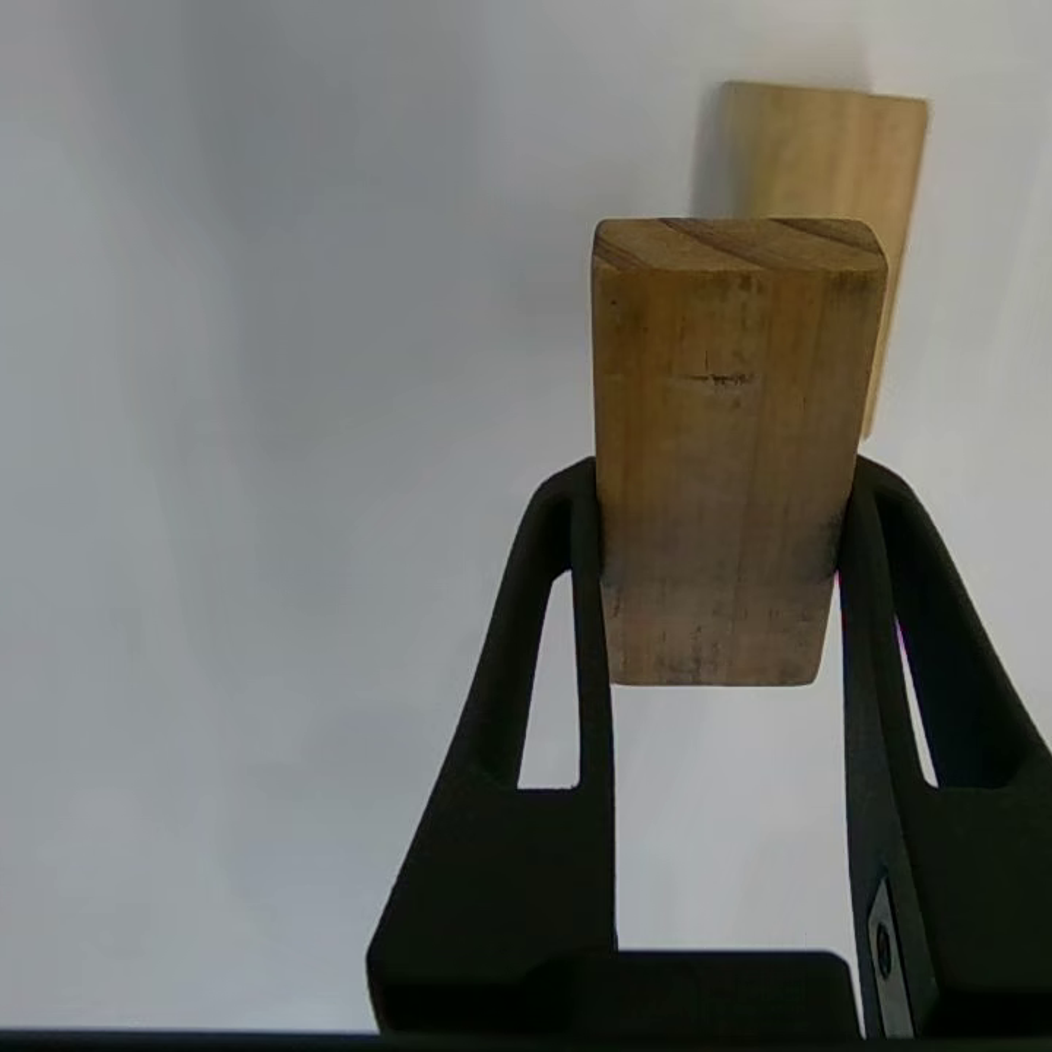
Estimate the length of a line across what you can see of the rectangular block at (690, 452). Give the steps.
Actual span ≈ 3.3 cm
Opposite edges: (595, 452), (856, 452)
Span in the image = 856 − 595 = 261 px
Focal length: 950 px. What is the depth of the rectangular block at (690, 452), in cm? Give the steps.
Distance = focal length × actual span / span in the image = 950 × 3.3 / 261 = 12.0 cm
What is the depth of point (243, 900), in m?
0.283
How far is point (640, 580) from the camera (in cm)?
12.9
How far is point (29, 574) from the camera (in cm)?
23.5
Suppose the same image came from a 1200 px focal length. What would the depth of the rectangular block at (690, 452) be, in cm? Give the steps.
Distance = focal length × actual span / span in the image = 1200 × 3.3 / 261 = 15.2 cm
